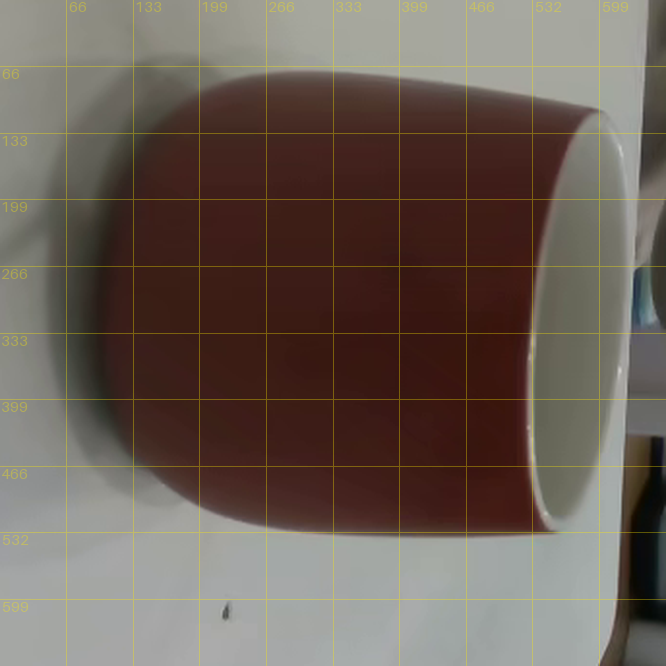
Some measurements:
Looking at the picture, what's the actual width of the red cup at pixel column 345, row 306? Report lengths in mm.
About 114mm.
